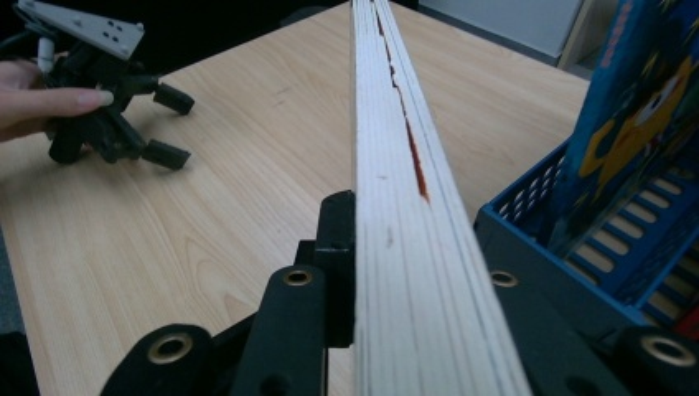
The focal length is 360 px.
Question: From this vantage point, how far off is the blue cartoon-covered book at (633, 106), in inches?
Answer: Close to 7.2in.

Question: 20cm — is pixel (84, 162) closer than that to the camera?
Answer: No.

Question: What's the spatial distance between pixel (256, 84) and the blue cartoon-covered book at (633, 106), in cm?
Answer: About 40.0cm apart.

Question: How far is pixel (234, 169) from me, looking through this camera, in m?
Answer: Depth: 0.366m.

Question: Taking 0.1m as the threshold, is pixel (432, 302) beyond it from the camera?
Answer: No.

